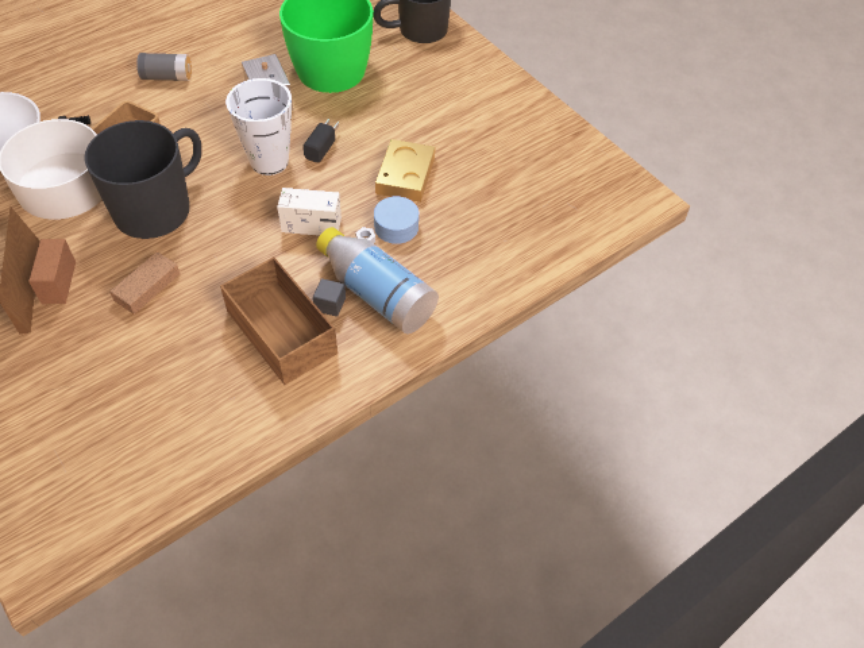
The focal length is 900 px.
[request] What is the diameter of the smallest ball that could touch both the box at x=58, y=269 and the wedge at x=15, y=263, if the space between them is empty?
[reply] roughly 0.8 centimetres
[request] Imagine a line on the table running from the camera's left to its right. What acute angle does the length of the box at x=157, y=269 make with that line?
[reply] roughly 54°
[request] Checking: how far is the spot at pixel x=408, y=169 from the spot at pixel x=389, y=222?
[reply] roughly 9.0 centimetres
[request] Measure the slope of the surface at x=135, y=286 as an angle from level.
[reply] roughly 1°
